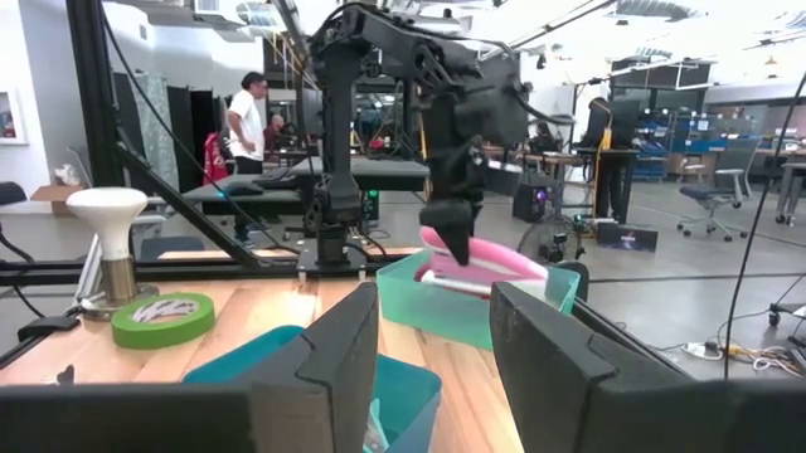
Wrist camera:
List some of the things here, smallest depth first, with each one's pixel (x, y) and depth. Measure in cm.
- teal plastic bin: [408, 395]; 35.5 cm
- green tape roll: [132, 326]; 49.5 cm
- teal plastic bin: [455, 316]; 53.1 cm
- white light bulb: [111, 212]; 53.7 cm
- black standing desk: [212, 201]; 120.4 cm
- black box: [640, 238]; 377.7 cm
- gray office chair: [729, 185]; 398.2 cm
- cardboard box: [57, 195]; 415.9 cm
- cardboard box: [676, 160]; 533.3 cm

